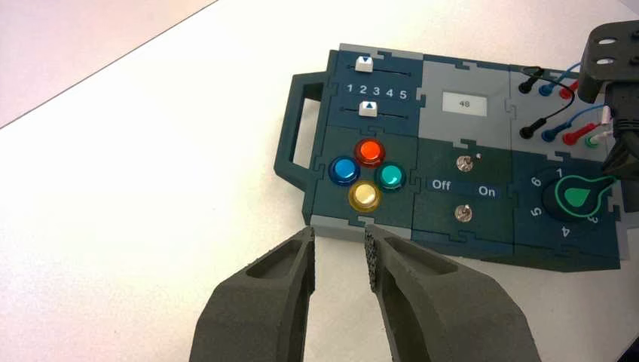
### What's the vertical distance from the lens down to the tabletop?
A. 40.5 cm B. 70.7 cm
A

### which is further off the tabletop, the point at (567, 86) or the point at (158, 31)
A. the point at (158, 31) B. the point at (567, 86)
B

